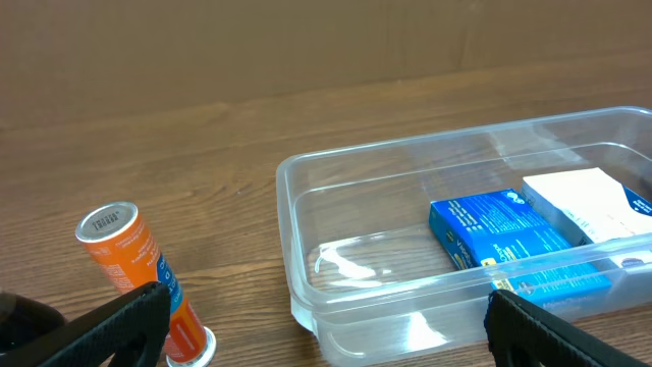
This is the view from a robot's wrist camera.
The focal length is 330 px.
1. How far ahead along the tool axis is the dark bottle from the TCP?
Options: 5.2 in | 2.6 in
2.6 in
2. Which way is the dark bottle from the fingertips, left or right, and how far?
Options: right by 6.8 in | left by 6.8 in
left by 6.8 in
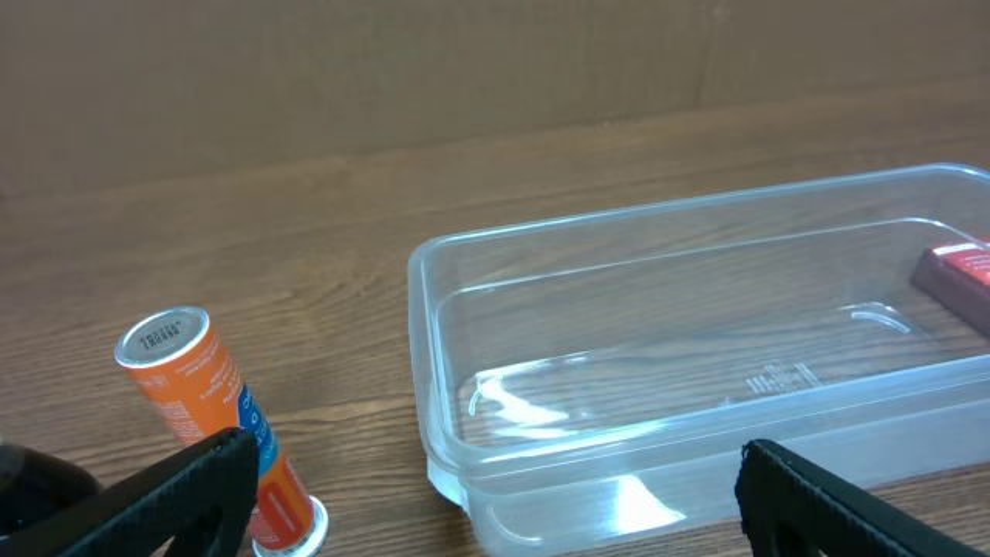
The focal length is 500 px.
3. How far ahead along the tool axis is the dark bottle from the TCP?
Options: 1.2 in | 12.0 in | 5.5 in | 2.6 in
2.6 in
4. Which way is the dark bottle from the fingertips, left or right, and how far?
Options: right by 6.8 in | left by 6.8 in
left by 6.8 in
